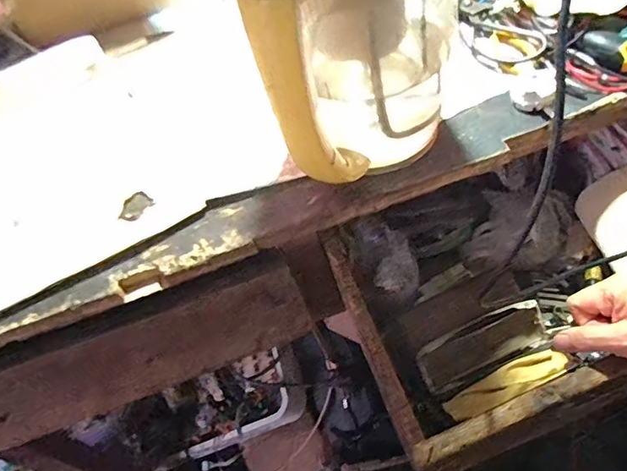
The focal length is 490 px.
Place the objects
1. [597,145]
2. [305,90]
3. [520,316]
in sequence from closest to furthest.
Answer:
[305,90] < [520,316] < [597,145]

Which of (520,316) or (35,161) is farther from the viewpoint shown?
(35,161)

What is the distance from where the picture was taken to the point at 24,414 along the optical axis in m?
0.540

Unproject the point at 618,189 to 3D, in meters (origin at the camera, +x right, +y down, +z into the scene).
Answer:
(0.347, -0.052, 0.516)

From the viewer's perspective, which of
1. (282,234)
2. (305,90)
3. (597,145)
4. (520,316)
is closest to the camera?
(305,90)

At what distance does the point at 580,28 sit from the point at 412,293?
1.065 feet

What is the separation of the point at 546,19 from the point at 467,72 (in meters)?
0.095

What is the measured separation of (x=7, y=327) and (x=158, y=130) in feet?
0.781

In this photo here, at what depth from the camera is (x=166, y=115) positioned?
568mm

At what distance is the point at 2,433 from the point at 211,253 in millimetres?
326

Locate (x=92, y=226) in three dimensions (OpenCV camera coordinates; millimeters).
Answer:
(-195, -4, 487)

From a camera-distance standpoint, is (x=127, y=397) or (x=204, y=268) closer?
(x=204, y=268)

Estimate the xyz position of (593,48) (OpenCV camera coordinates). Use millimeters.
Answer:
(287, -189, 485)

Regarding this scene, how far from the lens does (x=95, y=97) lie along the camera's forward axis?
62.1 centimetres

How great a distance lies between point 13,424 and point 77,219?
236 mm

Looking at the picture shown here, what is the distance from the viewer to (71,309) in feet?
1.412

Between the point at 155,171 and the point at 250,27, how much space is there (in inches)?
9.57

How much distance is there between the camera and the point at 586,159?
57.9 cm

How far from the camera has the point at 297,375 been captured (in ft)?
2.903

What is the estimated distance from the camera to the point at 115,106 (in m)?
0.601

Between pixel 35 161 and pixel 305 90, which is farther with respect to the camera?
pixel 35 161

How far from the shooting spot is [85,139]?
0.573 meters

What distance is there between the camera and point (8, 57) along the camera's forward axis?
2.282 ft
